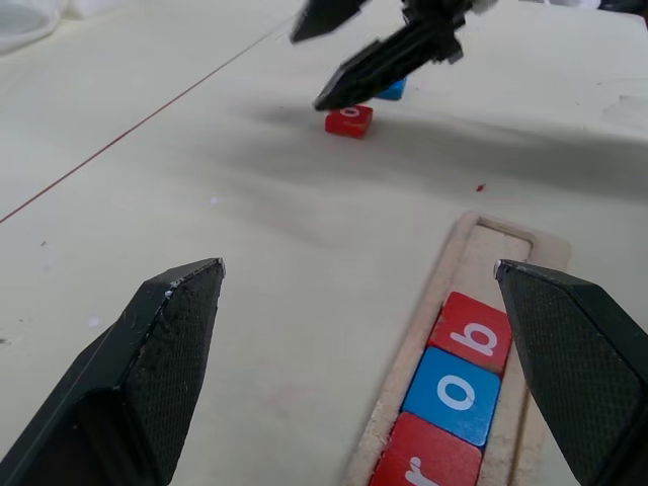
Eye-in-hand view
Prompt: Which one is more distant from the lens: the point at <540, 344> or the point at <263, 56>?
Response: The point at <263, 56>

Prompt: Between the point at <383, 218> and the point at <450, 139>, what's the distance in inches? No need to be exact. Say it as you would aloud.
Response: Four inches

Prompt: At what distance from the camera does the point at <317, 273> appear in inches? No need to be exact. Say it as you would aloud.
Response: Eight inches

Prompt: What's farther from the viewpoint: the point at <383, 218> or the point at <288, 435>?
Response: The point at <383, 218>

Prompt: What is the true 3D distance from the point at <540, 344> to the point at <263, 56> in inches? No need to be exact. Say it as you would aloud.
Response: Fourteen inches

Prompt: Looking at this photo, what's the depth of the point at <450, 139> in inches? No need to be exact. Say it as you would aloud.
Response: Eleven inches

